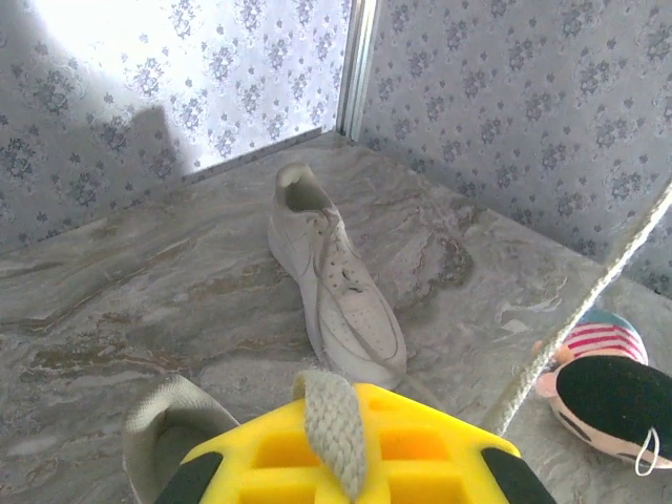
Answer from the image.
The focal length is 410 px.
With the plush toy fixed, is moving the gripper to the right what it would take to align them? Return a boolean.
true
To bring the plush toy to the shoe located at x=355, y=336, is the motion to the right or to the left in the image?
left
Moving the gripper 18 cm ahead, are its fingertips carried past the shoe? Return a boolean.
false
